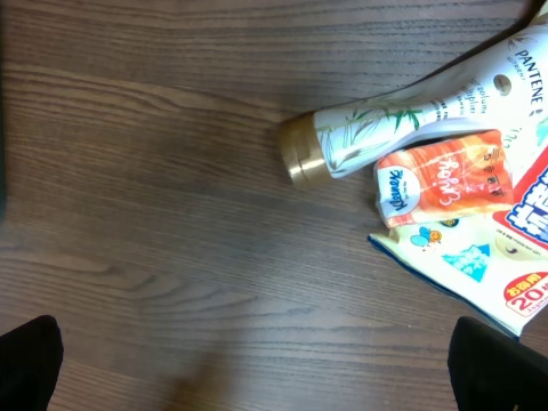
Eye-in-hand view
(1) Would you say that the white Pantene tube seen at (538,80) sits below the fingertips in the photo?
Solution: No.
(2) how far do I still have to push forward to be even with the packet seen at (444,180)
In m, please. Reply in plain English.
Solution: The packet seen at (444,180) lies ahead of the gripper tips, along the gripper axis, by 0.146 metres.
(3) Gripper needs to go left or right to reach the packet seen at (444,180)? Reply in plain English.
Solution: In this image, the packet seen at (444,180) sits on the gripper's right.
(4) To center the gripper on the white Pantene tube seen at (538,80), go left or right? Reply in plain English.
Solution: To center on the white Pantene tube seen at (538,80), the arm must translate right.
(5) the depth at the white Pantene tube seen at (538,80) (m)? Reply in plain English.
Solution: The distance from the camera to the white Pantene tube seen at (538,80) is 0.199 metres.
